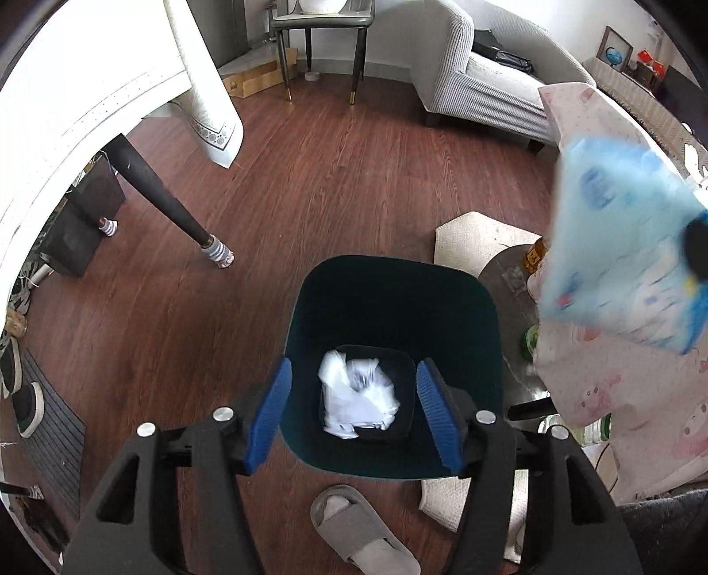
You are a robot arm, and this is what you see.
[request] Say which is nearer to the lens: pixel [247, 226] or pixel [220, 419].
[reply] pixel [220, 419]
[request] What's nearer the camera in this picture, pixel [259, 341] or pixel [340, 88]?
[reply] pixel [259, 341]
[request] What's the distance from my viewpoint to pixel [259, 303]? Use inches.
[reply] 22.4
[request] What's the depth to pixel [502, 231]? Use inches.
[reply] 27.0
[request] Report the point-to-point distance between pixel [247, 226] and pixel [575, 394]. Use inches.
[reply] 28.8
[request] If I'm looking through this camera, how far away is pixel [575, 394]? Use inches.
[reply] 6.9
